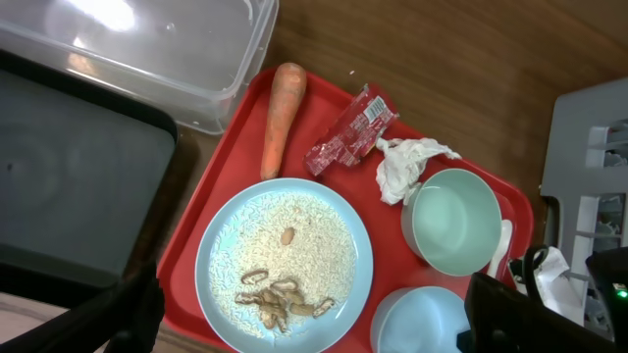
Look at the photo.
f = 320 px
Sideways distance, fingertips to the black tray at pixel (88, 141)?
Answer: left: 22.1 cm
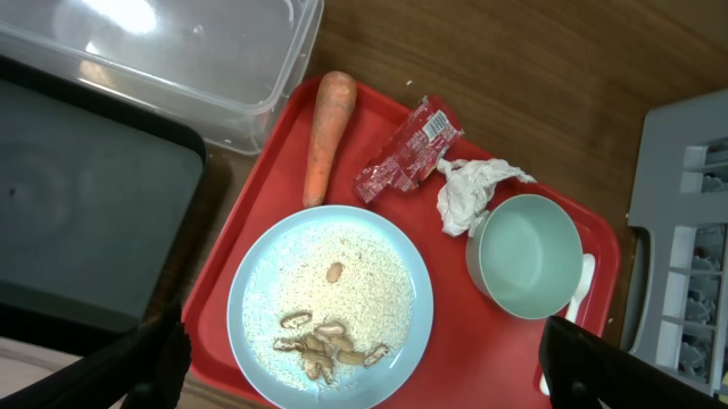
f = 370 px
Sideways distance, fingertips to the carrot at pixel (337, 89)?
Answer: left: 2.4 cm
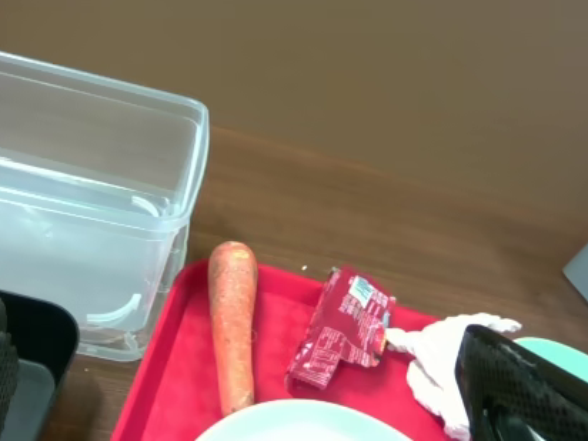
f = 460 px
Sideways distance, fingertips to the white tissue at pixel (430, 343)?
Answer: right: 13.4 cm
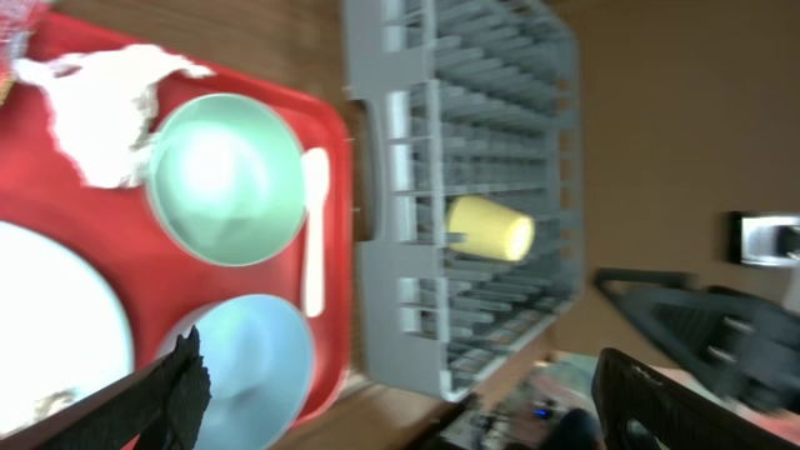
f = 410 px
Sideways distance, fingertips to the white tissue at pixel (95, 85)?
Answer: left: 17.4 cm
